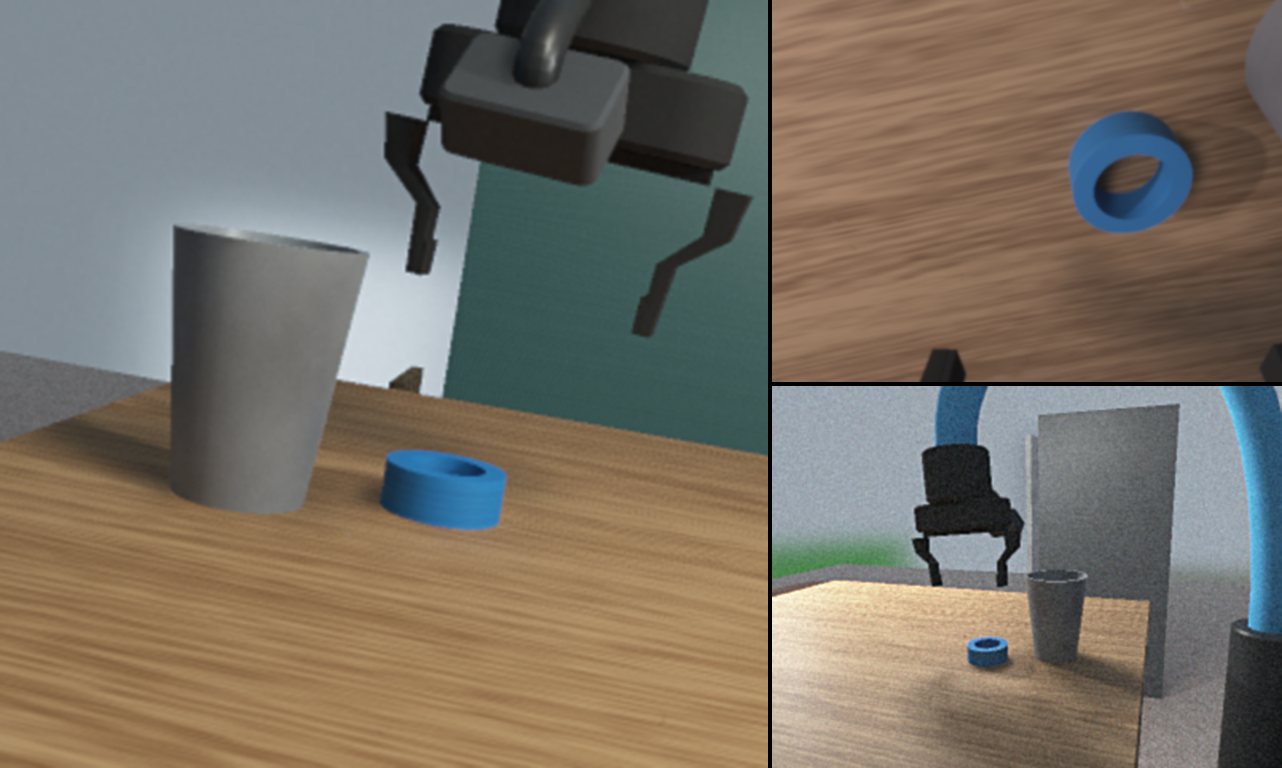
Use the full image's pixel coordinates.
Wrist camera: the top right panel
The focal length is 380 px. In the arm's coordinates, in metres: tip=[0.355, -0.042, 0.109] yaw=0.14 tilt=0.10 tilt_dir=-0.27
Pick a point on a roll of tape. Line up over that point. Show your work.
Roll of tape: at (1141, 200)
Where the gripper would land: (1085, 206)
Gap right in the picture ≈ 0.027 m
Gap up in the picture ≈ -0.007 m
Picture right, in the arm's axes = (cos(yaw), sin(yaw)) = (cos(0.14), sin(0.14)) = (0.990, 0.140)
Picture up, in the arm's axes = (-sin(yaw), cos(yaw)) = (-0.140, 0.990)
Move = gap right * picture right + gap up * picture up = 0.027 * (0.990, 0.140) + (-0.007) * (-0.140, 0.990) = (0.028, -0.003) m
Target = tip + move = (0.355, -0.042) + (0.028, -0.003) = (0.383, -0.045) m
Length of the move = sqrt(0.028^2 + (-0.003)^2) = 0.028 m
Already lined up (within 0.02 m)? 0.028 >= 0.02, so no
